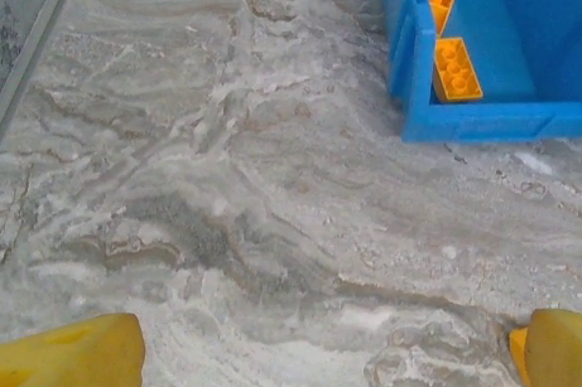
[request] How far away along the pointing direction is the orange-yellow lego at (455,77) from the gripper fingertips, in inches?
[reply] 13.6 in.
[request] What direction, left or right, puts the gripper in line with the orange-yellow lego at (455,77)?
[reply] Right.
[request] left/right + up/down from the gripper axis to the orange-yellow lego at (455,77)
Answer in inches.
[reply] 4.2 in to the right, 2.1 in down.
